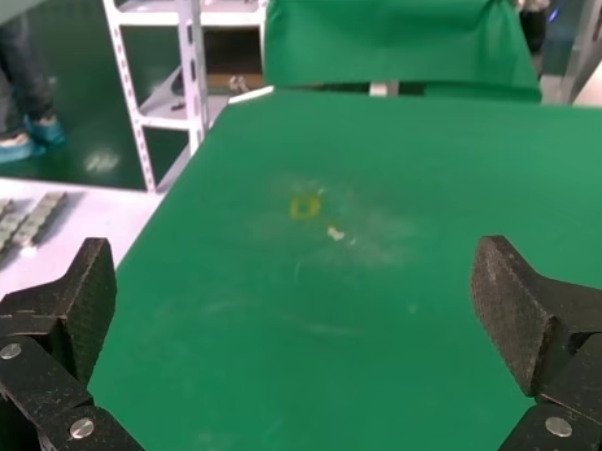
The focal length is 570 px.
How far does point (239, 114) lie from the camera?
79.7 cm

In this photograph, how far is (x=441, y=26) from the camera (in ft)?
4.576

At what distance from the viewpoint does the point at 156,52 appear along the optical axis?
123.78 inches

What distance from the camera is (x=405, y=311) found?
1.664 ft

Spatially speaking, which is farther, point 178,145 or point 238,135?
point 178,145

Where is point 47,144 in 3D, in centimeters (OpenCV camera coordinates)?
(-114.9, -36.8, 245.6)

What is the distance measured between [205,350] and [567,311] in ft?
1.229

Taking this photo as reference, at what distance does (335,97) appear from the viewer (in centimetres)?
84.6

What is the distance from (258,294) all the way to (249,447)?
0.153 m

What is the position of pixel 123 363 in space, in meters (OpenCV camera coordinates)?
(-0.144, 0.112, 0.447)

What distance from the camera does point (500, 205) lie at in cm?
63.2

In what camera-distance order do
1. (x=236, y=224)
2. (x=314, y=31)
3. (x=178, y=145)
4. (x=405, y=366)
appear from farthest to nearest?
(x=178, y=145) > (x=314, y=31) > (x=236, y=224) > (x=405, y=366)

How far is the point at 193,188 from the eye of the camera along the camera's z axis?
0.650 m

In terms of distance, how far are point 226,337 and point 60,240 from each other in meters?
0.402

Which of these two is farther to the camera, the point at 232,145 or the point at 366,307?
the point at 232,145

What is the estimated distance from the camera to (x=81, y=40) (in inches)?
140.11

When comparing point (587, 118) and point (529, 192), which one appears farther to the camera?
point (587, 118)

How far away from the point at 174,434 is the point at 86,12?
424.0 centimetres

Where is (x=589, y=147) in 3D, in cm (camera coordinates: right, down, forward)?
(35.8, -9.9, 73.4)

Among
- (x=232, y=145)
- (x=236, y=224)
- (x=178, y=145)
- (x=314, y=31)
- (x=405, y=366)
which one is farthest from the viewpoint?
(x=178, y=145)

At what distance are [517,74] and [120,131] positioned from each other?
182.3 cm

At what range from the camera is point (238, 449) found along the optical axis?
1.290 feet

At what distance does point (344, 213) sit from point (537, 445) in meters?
0.534
